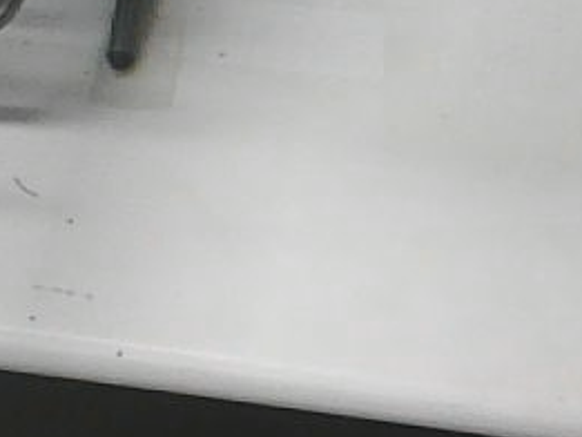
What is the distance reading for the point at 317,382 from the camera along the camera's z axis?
1.170 ft

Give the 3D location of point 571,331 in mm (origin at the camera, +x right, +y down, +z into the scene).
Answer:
(94, 38, 362)

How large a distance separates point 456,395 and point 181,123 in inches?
5.47

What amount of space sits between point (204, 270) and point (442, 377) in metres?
0.09

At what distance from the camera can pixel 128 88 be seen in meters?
0.41

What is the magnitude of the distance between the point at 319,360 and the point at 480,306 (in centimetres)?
5.8

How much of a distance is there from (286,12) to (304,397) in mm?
151

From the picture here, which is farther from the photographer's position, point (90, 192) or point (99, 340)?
point (90, 192)

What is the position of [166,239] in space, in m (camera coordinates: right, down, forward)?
(-0.043, 0.007, 0.380)

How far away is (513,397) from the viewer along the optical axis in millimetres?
352

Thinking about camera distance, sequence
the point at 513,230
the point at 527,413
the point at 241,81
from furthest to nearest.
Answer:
the point at 241,81
the point at 513,230
the point at 527,413

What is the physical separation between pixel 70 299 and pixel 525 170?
16.5 cm

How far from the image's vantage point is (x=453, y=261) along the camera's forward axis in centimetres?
37.5

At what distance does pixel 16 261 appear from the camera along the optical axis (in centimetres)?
37.7

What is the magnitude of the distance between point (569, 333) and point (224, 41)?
0.17 metres

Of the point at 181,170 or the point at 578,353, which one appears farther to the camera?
the point at 181,170

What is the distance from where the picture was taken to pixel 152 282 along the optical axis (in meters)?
0.37

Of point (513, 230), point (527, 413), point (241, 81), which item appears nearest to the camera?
point (527, 413)

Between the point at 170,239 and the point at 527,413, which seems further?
the point at 170,239

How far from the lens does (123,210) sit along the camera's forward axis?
0.39 metres

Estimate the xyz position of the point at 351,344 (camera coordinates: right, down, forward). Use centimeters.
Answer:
(2.0, 4.2, 36.2)

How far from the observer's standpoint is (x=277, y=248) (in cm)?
37.8

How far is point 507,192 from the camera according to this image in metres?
0.39
